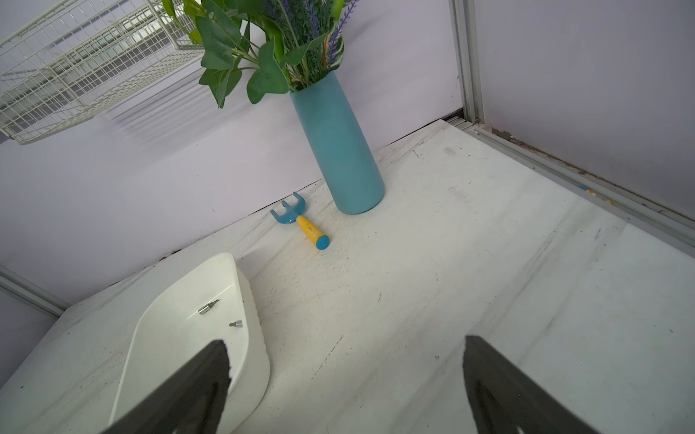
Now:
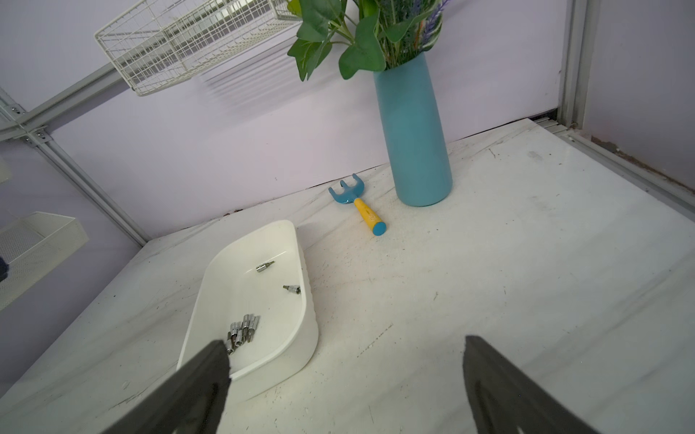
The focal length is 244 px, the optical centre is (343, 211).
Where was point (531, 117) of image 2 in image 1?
[443, 118]
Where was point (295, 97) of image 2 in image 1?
[220, 124]
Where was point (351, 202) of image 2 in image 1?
[294, 221]
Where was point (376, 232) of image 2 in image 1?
[320, 247]
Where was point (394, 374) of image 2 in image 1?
[348, 386]
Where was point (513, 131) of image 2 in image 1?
[430, 132]
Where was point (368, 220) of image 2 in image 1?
[311, 236]
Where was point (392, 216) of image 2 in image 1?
[335, 227]
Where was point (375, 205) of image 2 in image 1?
[317, 220]
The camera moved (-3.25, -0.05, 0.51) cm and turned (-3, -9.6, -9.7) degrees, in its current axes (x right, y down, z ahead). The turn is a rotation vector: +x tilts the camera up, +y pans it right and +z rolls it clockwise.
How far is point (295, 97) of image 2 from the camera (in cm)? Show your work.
Same point in image 1: (220, 124)
Lens distortion: small, but non-square pixels can throw off triangulation
Depth by eye ≈ 52.5 cm
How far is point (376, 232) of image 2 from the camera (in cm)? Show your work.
Same point in image 1: (320, 247)
Lens distortion: small
Without the rotation = (320, 247) rotated by (3, 9.6, 9.7) degrees = (356, 233)
Parallax in x = 356 − 376 = -20 px
Pixels from centre = 356 − 343 = 13 px
Depth = (focal length × move right − pixels from centre × move ahead) ÷ parallax = (244 × (-3.25) − 13 × 0.51) ÷ (-20) = (-793 − 6.63) ÷ (-20) = -799.63 ÷ (-20) = 40.0 cm
